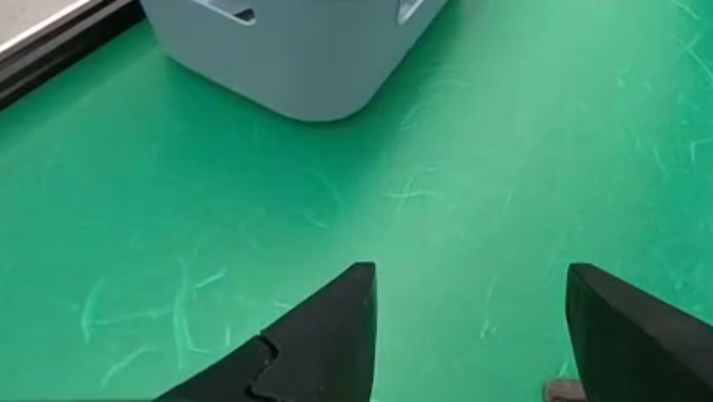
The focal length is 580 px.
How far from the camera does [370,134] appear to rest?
37.2 cm

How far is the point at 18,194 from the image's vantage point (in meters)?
0.33

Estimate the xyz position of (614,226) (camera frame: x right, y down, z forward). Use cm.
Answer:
(16.3, 1.6, 34.8)

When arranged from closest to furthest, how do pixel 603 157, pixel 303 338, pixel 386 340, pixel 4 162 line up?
1. pixel 303 338
2. pixel 386 340
3. pixel 4 162
4. pixel 603 157

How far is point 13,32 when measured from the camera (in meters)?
1.50

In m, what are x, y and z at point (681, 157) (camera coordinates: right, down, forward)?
(0.232, -0.031, 0.385)

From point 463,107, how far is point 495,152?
0.137 feet

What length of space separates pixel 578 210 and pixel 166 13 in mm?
272

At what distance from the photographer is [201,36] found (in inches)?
13.24

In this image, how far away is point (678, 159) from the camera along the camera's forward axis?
0.38 metres

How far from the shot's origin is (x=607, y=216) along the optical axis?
13.84 inches

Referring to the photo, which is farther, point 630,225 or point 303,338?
point 630,225

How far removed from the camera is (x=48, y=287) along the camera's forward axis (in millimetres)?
300

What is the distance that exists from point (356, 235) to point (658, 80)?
28.1 cm

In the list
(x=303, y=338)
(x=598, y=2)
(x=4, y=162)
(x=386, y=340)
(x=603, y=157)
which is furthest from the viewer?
(x=598, y=2)

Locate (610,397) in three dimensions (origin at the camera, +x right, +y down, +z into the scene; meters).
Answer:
(0.039, 0.030, 0.084)

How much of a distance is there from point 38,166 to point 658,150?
392 millimetres

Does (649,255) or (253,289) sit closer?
(253,289)

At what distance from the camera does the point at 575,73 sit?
42.3 centimetres

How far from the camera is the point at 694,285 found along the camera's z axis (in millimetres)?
328

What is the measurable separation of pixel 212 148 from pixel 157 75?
6.9 cm

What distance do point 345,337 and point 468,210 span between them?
0.28m

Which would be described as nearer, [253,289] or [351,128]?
[253,289]
